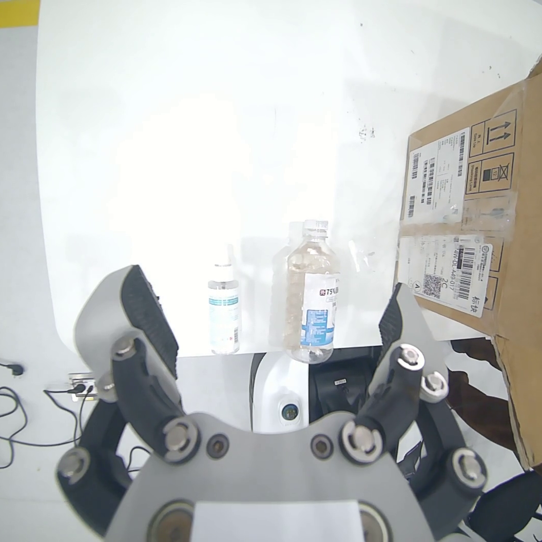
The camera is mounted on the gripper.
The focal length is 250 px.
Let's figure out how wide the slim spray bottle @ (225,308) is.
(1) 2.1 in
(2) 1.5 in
2
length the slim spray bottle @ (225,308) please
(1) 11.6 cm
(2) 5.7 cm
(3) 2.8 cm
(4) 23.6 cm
1
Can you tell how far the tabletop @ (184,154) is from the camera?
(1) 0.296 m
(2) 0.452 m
1
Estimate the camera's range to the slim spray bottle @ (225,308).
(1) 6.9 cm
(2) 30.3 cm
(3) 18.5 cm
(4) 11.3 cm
2
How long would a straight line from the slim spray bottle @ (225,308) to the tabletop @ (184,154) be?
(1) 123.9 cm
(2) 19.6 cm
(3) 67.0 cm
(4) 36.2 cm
2
